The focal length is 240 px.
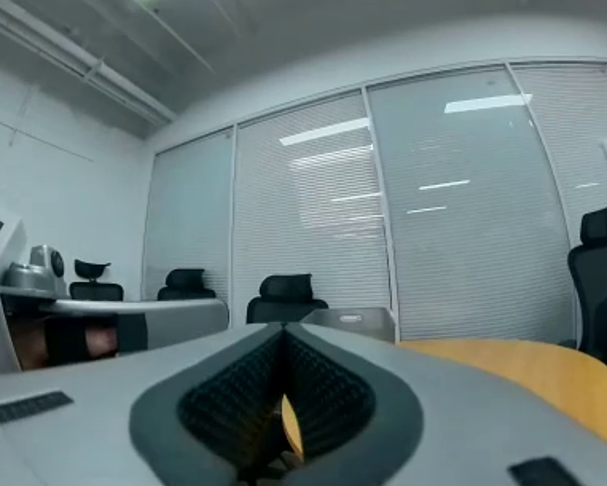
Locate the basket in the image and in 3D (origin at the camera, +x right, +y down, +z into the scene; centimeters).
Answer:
[352, 321], at (18.2, 29.0, 87.9)

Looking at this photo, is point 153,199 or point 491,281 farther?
point 153,199

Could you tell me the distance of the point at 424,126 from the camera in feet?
4.338

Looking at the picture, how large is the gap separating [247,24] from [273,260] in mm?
2393

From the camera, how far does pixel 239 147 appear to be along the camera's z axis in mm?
1797

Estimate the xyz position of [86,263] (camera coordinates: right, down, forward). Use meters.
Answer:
(-1.923, 0.251, 1.704)

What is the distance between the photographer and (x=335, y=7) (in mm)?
1615

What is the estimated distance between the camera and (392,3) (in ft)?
4.677

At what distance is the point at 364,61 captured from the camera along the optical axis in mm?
1486

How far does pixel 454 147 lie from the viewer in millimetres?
1251

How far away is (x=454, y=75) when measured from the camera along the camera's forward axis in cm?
125.7

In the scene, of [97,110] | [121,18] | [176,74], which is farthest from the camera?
[176,74]

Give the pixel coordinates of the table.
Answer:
(544, 378)

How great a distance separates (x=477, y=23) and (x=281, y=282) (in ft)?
7.981

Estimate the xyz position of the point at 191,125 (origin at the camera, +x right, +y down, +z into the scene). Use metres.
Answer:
(-1.099, -1.142, 2.036)

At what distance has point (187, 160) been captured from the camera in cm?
199.9

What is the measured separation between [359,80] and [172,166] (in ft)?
6.053

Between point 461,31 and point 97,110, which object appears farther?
point 97,110

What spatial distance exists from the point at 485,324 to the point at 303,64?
2222mm
